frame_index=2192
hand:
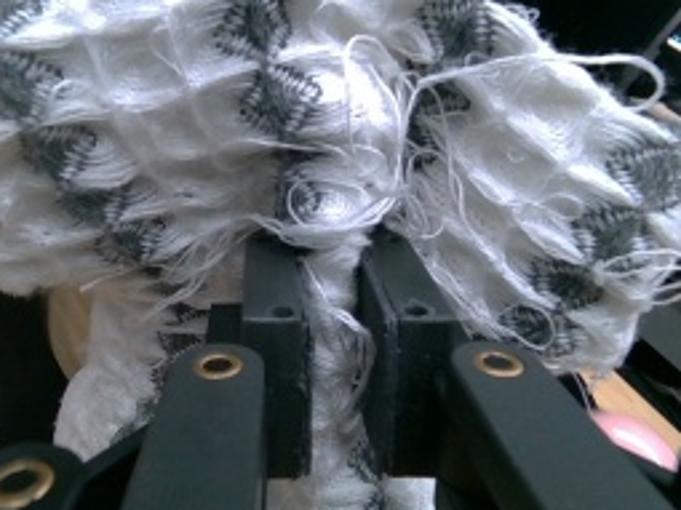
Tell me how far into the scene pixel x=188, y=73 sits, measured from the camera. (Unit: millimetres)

87 mm.

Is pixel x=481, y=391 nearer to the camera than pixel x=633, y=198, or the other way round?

Pixel x=481, y=391.

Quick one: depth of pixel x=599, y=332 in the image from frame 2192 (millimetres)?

112 mm.

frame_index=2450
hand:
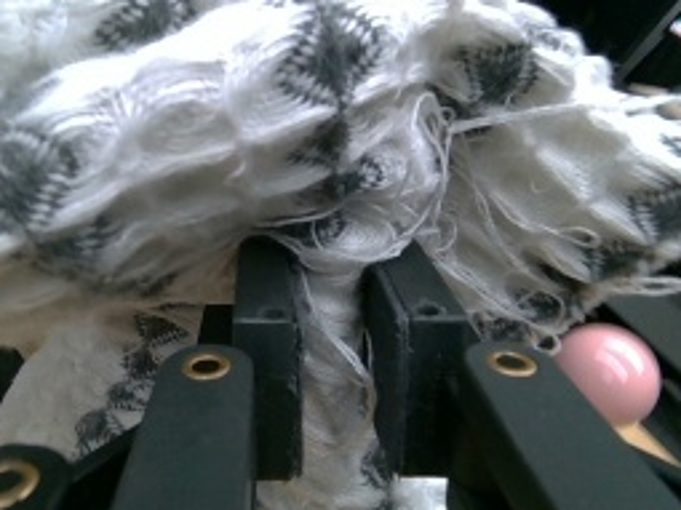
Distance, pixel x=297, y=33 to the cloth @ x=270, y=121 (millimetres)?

13 mm.

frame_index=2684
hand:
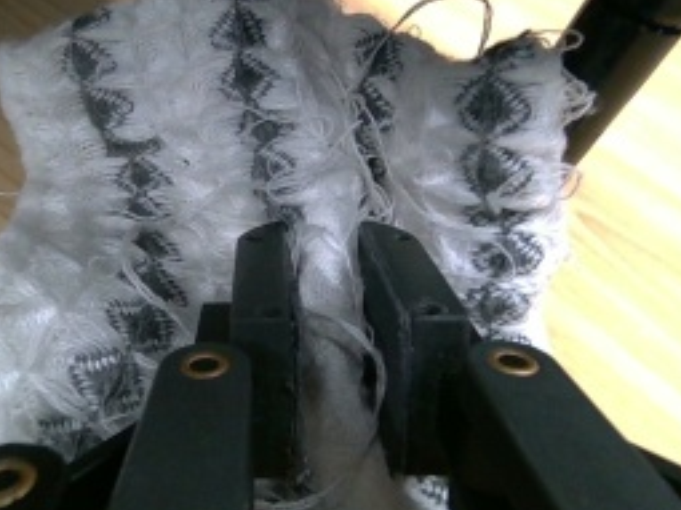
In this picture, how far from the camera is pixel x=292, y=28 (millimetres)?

108 mm.

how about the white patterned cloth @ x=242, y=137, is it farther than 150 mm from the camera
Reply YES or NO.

NO.

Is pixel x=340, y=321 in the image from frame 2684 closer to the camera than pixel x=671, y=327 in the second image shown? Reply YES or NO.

YES.

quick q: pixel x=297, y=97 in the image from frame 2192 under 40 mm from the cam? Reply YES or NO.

NO.

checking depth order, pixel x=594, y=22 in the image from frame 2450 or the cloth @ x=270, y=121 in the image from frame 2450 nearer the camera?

The cloth @ x=270, y=121 in the image from frame 2450.

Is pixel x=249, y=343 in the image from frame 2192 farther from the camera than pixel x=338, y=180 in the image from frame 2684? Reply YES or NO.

NO.

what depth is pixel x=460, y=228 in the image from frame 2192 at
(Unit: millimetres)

108 mm.

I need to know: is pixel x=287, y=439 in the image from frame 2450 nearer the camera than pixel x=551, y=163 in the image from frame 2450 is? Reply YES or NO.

YES.

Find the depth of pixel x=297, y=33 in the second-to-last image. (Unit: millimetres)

79 mm.

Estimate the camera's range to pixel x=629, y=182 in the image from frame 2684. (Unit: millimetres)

204 mm.

